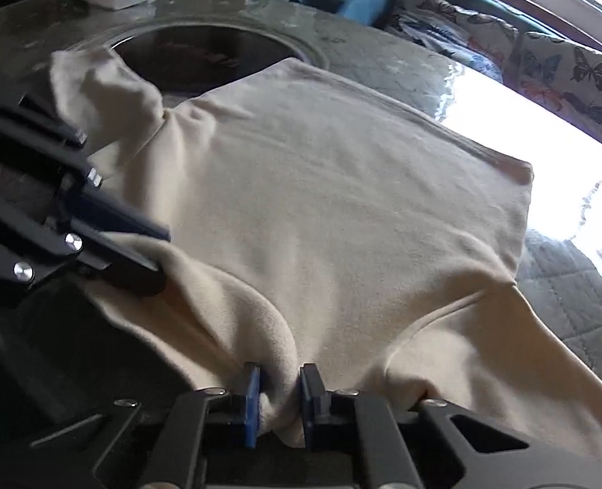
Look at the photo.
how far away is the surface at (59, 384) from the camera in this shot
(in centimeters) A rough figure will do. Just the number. 15
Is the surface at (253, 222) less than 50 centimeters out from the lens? Yes.
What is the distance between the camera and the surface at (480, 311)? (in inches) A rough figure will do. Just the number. 7
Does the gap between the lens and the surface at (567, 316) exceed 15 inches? No.
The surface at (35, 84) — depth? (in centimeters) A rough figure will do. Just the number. 33
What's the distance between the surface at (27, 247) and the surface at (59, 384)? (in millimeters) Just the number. 68
